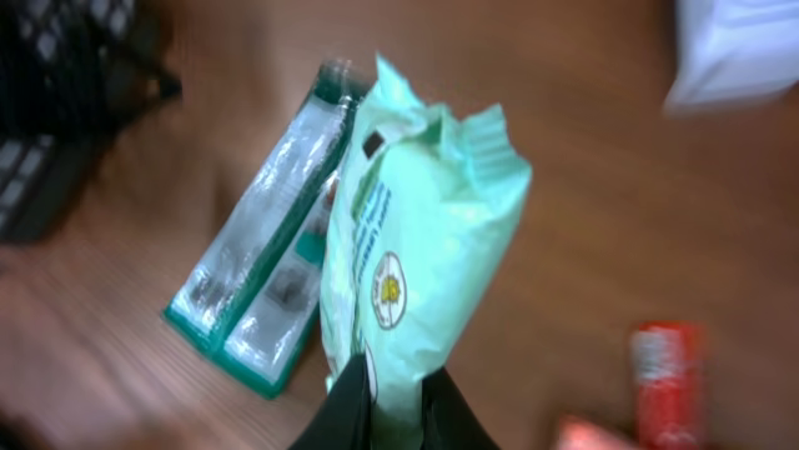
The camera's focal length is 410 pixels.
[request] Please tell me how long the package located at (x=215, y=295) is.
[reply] about 29.6 centimetres
